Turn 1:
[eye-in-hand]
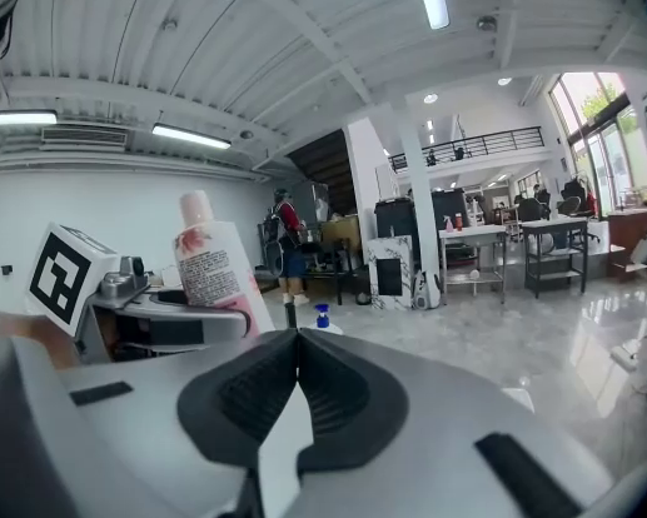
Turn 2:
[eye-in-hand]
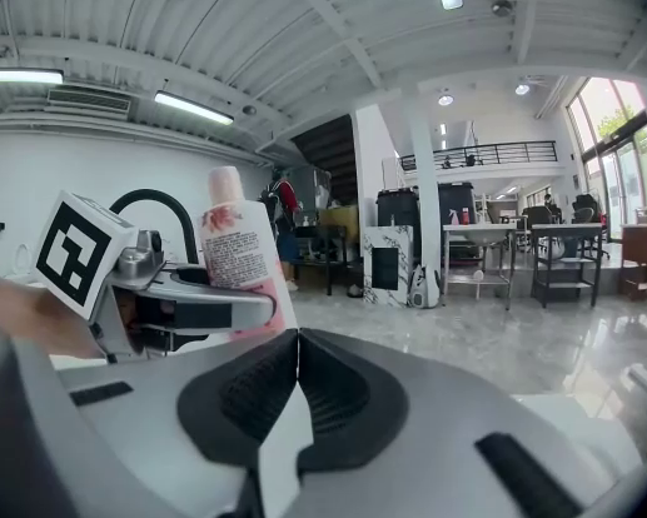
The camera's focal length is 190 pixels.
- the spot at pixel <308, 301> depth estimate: 2.3 metres.
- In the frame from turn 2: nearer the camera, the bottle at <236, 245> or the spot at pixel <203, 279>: The bottle at <236, 245>.
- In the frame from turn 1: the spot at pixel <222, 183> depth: 3.8 metres.
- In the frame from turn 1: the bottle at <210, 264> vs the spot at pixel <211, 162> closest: The bottle at <210, 264>.
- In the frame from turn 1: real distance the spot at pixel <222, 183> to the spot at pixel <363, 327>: 4.1 metres.
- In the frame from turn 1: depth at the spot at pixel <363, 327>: 1.9 metres.
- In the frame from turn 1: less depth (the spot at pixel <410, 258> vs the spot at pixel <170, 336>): The spot at pixel <170, 336>.
